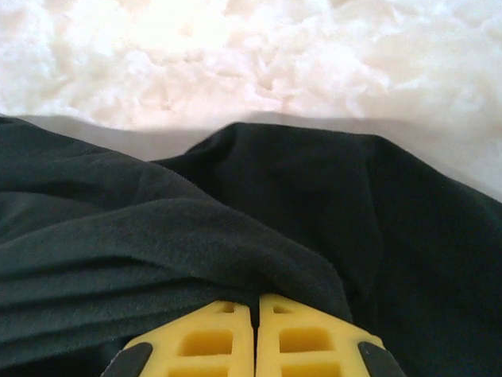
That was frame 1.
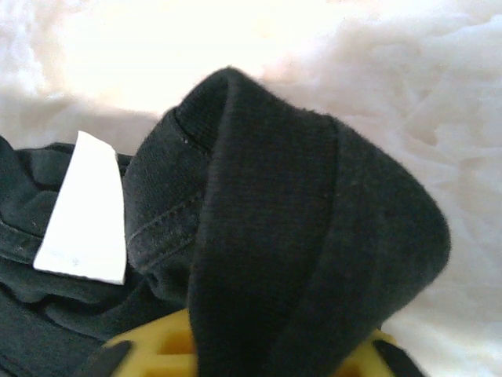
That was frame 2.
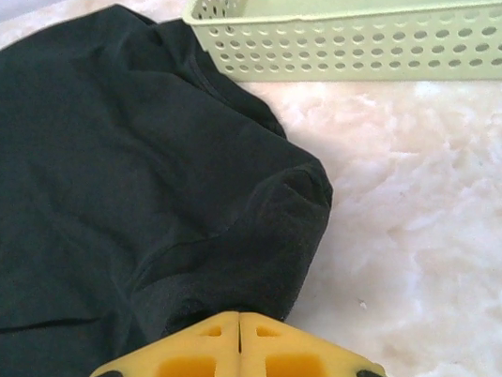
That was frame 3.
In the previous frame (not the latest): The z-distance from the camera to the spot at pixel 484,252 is 119 mm.
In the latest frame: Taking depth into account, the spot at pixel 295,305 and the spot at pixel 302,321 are 12 mm apart.
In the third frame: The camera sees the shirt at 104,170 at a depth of 338 mm.
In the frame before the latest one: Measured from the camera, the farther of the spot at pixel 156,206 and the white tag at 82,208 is the white tag at 82,208.
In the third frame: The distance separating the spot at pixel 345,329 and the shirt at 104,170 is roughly 245 mm.
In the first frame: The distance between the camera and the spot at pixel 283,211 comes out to 184 mm.
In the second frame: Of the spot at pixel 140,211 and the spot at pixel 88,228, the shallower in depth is the spot at pixel 140,211.
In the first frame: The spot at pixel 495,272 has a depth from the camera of 151 mm.
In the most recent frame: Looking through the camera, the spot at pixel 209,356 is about 69 mm away.
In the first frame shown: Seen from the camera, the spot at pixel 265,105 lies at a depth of 228 mm.
